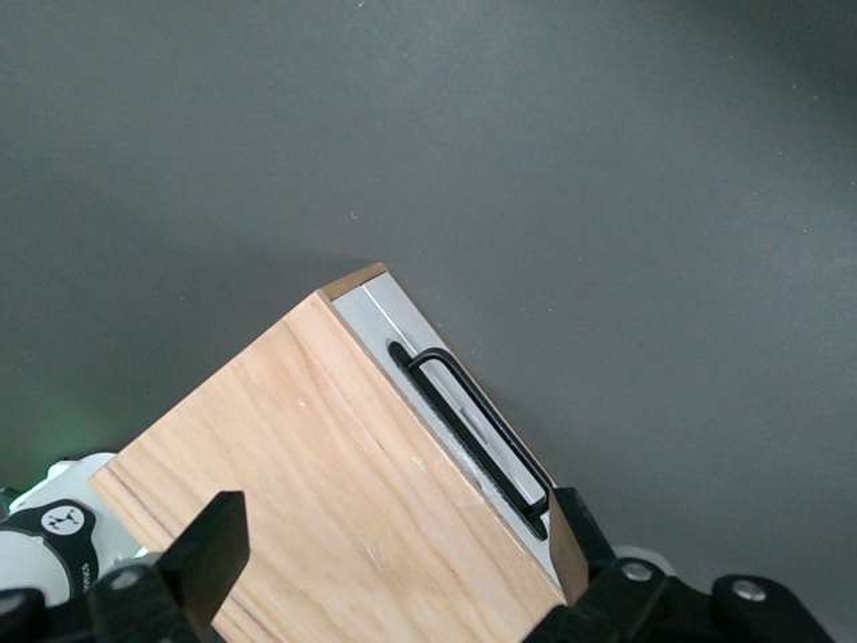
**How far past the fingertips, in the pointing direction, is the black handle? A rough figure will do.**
253mm.

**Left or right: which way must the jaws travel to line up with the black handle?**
Right.

